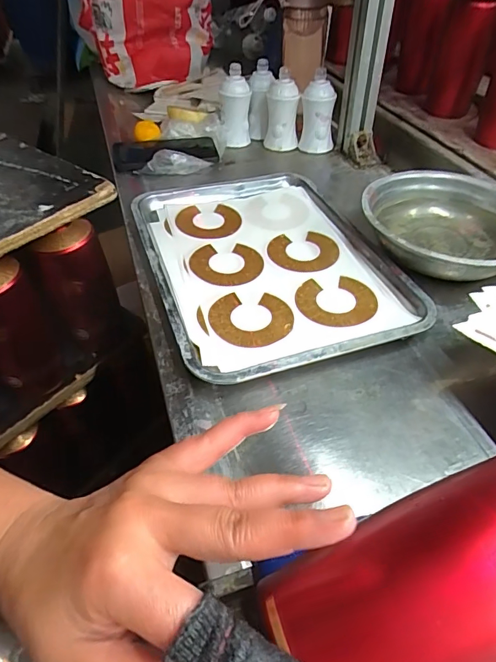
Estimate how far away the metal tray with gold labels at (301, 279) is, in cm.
50.4
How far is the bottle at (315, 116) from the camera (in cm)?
71.9
